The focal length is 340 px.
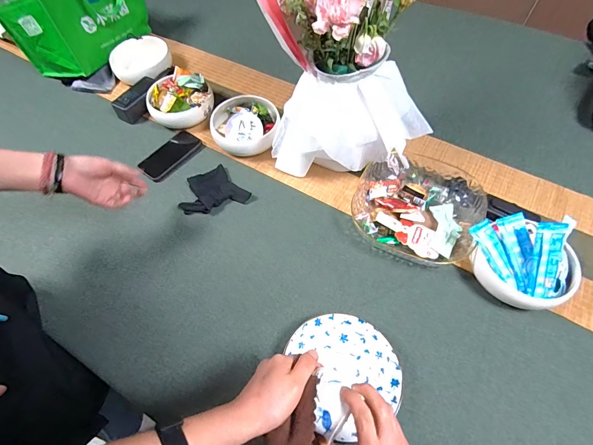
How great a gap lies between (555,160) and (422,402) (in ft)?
2.074

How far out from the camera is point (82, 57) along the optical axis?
0.853 m

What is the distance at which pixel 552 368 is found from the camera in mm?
554

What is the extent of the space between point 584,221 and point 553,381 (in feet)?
1.113

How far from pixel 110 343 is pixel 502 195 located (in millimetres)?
808

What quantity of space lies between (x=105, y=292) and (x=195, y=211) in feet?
0.734

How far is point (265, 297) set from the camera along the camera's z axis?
607 millimetres

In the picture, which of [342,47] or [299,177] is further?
[299,177]

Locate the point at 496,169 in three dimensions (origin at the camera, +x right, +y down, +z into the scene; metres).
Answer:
(0.437, -0.116, 0.769)

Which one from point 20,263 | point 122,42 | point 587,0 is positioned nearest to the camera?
point 20,263

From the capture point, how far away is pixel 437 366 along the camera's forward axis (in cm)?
55.0

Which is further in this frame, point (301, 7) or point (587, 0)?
point (587, 0)

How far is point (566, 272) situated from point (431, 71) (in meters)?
0.570

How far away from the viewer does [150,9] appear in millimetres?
1163

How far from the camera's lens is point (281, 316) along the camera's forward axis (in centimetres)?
59.0

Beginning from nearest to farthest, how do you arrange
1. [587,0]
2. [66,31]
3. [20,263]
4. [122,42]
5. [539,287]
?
[539,287] → [20,263] → [66,31] → [122,42] → [587,0]

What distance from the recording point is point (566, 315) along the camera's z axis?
0.599 meters

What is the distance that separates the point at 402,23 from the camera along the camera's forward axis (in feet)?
3.195

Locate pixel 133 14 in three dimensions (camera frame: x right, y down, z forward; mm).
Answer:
(-468, -594, 945)

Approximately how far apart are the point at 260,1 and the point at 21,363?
0.656m

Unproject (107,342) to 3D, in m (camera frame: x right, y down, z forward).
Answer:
(-0.316, 0.201, 0.550)

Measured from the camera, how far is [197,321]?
58.4 centimetres

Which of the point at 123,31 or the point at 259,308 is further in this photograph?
the point at 123,31
